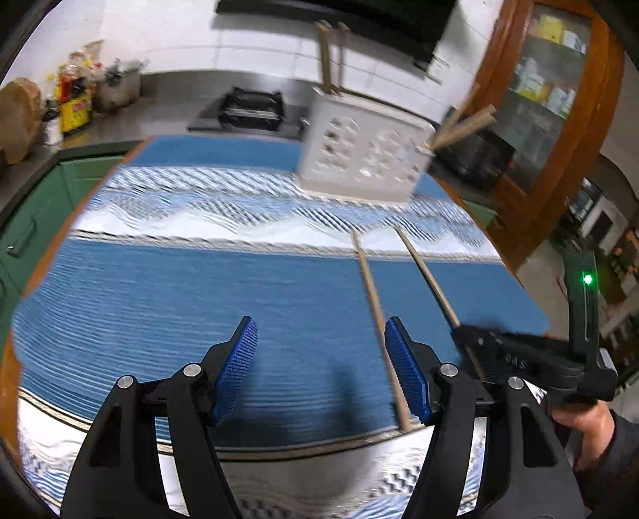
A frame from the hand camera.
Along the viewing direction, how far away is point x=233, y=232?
Roughly 25.1 cm.
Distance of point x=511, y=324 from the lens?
Somewhere near 26.5 cm.
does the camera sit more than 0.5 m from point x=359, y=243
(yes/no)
No.
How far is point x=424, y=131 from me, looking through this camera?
Approximately 28.8 cm.
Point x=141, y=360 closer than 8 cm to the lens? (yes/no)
No.
